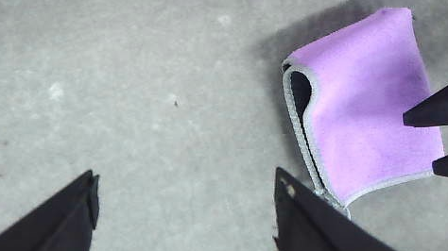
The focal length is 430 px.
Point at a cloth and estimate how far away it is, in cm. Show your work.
Position in the image: (353, 81)
Opposite edges: (339, 30), (389, 185)
Span in the image = √((389 - 339)² + (185 - 30)²) = 163 px
True span ≈ 12.9 cm
Depth = focal length × true span / span in the image = 430 × 12.9 / 163 = 34.0 cm
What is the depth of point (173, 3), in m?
0.301
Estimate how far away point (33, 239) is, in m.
0.087
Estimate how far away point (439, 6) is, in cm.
37.2
